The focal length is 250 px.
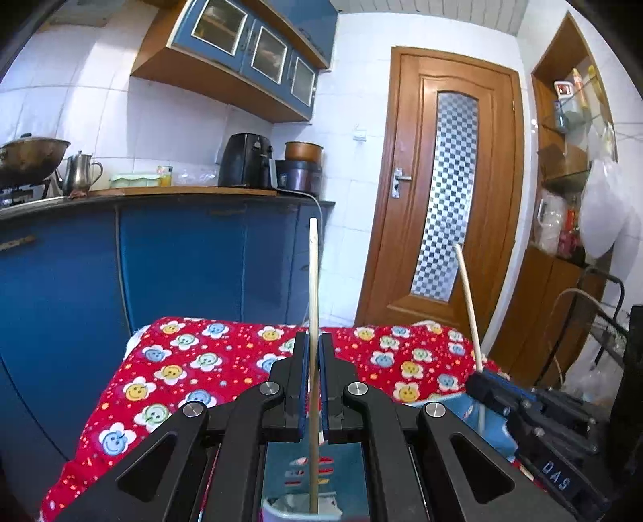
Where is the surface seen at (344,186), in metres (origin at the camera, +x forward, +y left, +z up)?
(1.454, -0.172, 0.548)

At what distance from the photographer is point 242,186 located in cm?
102.2

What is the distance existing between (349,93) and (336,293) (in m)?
1.341

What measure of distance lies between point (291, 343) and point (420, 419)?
1.020 feet

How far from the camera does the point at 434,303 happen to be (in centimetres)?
139.1

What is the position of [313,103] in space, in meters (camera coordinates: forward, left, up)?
(1.358, 0.019, 1.135)

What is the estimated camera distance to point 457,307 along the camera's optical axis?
1338mm

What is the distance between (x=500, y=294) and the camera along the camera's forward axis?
1.198 meters

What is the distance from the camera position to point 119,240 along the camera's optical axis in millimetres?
426

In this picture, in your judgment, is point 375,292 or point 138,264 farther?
point 375,292

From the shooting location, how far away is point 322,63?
3.856ft

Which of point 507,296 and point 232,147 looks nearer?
point 232,147

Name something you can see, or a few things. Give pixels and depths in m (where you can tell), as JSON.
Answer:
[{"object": "light blue plastic utensil holder", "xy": [350, 470], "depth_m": 0.131}, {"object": "pale wooden chopstick", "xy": [312, 281]}, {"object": "wire rack", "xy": [595, 321]}]

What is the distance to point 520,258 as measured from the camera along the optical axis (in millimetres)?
1051

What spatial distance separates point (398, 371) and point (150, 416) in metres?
0.316

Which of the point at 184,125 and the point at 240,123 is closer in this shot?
the point at 184,125

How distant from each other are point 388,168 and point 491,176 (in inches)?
24.80

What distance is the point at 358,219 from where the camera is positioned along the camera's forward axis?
57.99 inches
